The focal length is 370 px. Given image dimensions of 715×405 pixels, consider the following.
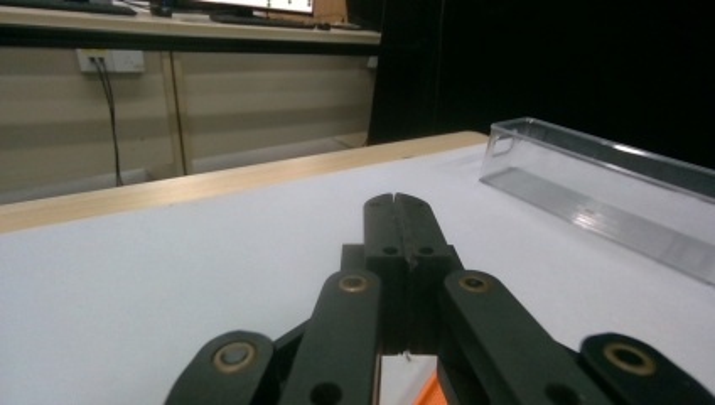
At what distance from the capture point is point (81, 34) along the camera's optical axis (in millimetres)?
779

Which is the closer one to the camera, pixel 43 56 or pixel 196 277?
pixel 196 277

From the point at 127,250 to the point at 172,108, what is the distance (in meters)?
1.214

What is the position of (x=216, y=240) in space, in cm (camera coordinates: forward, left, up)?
(29.3, 11.2, -3.1)

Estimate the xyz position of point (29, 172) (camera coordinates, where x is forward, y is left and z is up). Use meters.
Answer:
(1.117, 1.007, 0.089)

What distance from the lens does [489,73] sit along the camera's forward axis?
1.205m

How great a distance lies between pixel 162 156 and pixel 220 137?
0.228 m

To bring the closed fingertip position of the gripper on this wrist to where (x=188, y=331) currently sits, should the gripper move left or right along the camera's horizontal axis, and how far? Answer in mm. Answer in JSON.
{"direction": "left", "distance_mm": 109}

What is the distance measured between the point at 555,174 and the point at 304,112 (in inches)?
56.45

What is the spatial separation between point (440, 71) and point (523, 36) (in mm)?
344

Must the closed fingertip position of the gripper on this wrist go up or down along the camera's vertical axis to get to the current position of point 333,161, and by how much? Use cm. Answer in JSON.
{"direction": "up", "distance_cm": 6.5}

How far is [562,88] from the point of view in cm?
101.0

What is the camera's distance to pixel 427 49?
1371 millimetres

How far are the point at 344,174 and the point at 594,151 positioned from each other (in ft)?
0.954

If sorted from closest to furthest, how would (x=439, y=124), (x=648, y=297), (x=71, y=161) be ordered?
(x=648, y=297)
(x=71, y=161)
(x=439, y=124)

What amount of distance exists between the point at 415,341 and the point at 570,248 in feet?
1.079

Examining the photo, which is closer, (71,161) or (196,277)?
(196,277)

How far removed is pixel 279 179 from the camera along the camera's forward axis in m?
0.454

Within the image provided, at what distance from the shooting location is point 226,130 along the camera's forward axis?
1.491 metres

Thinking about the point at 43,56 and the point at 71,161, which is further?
the point at 71,161

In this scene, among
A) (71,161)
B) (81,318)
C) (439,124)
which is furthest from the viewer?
(439,124)

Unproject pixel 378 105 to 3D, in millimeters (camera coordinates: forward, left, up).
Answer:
(1475, -91, 389)

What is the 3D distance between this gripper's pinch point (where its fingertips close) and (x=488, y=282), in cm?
4.6

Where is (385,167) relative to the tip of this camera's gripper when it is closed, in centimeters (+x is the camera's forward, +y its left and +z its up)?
(35.8, -2.7, 5.0)

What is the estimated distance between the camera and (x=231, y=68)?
54.65 inches

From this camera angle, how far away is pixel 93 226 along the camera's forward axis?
29.0 cm

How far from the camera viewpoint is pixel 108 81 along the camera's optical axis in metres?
1.147
